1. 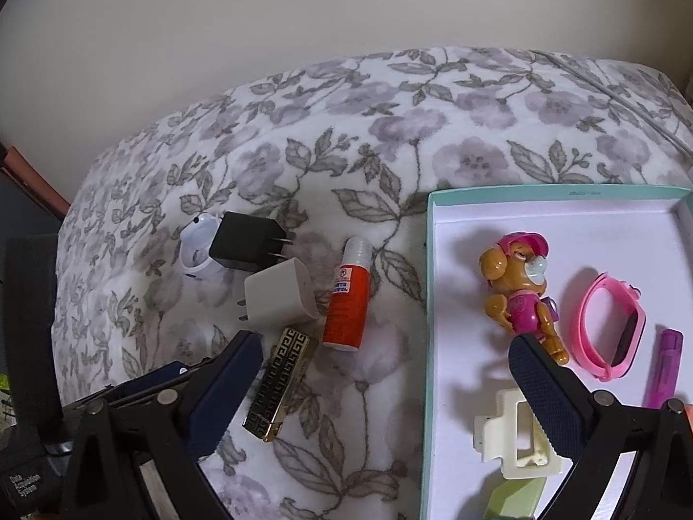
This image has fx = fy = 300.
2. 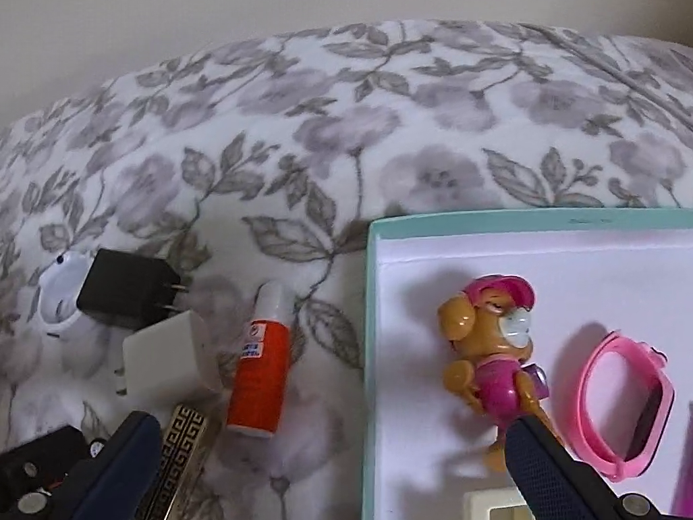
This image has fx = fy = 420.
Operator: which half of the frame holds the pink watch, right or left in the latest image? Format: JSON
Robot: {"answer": "right"}
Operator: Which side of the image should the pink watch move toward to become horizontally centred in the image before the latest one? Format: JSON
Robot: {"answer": "left"}
